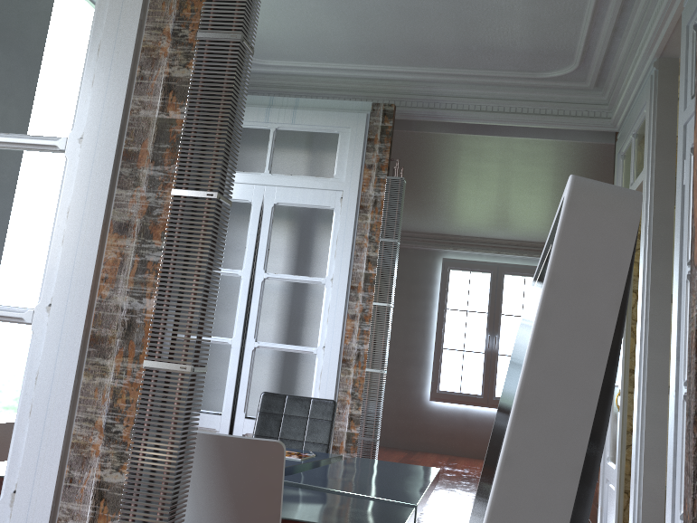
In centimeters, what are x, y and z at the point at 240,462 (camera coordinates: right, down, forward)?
(-28, 53, 217)

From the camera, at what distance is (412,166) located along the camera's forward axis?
7.66m

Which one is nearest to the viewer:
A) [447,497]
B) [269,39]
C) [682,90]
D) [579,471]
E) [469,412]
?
[579,471]

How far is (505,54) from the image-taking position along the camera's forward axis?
4.65 m

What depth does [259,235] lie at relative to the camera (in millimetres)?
5165

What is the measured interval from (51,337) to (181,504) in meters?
0.49

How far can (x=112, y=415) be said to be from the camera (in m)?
1.87

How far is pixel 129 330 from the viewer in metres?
1.89

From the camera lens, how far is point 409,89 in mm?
5328

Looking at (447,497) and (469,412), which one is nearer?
(447,497)

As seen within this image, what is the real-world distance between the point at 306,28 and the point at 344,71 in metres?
0.68

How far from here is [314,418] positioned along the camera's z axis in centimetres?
436

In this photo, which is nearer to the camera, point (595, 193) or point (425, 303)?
point (595, 193)

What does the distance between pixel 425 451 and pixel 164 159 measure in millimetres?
9816

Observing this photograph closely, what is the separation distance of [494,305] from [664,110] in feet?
24.5

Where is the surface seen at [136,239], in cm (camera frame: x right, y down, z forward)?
(-50, -5, 192)

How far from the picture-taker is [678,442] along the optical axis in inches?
114

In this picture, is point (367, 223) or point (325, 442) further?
point (367, 223)

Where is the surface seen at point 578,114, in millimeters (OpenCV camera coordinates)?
(1506, -961, 5148)

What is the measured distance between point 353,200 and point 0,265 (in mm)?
3207

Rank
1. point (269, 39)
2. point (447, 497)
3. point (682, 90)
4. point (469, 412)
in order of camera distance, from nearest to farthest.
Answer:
1. point (682, 90)
2. point (269, 39)
3. point (447, 497)
4. point (469, 412)

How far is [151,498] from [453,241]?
984cm

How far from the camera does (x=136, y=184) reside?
1.94 metres
